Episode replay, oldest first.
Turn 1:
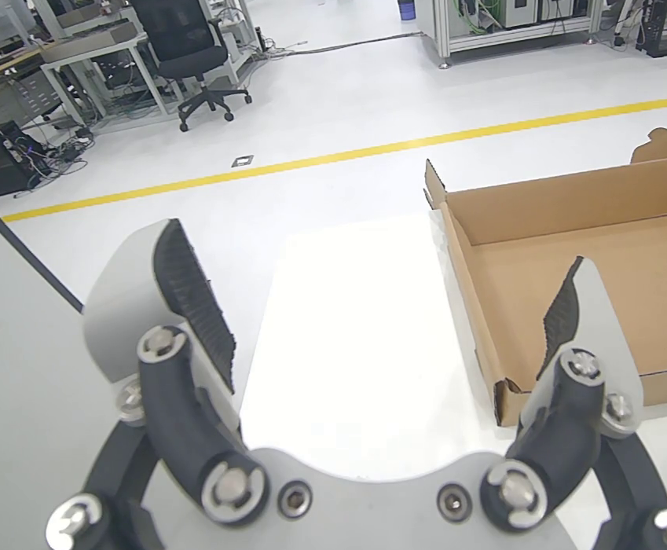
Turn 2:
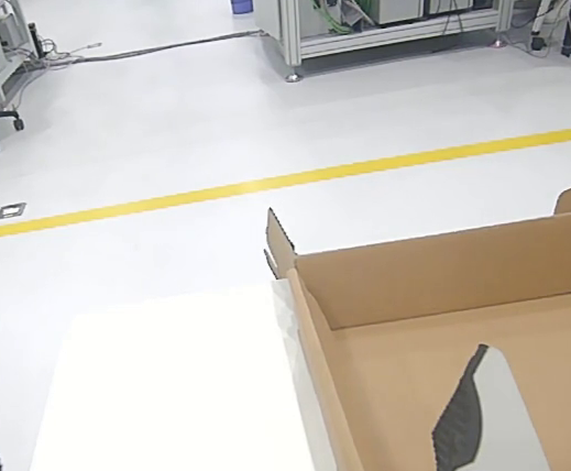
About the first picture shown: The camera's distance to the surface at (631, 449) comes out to 0.07 metres.
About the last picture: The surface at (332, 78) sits 3.13 metres from the camera.
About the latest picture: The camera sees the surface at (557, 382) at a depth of 0.38 metres.
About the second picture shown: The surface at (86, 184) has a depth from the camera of 2.39 metres.
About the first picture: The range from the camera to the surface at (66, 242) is 2.13 metres.
